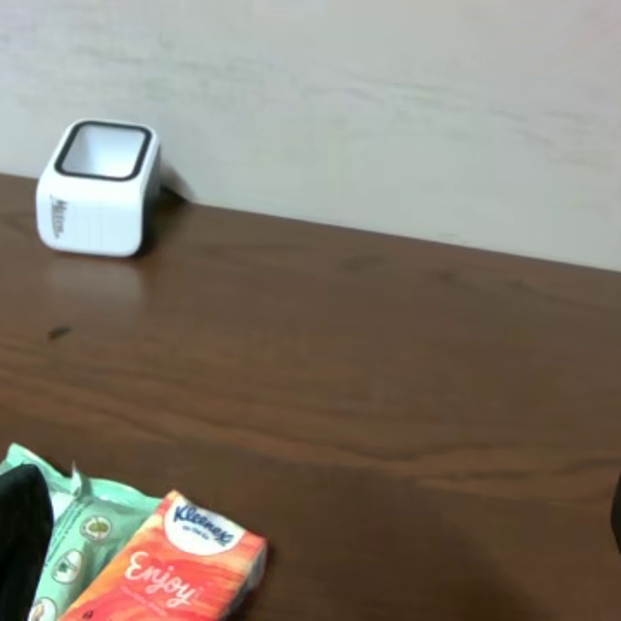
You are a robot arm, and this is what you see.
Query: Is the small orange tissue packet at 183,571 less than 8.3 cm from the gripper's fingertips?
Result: No
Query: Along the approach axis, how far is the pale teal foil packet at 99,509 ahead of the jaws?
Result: About 10.8 cm
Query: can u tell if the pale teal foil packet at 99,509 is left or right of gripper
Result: Left
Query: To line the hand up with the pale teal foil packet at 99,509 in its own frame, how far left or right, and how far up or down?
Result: 9.6 cm to the left; 10.6 cm down
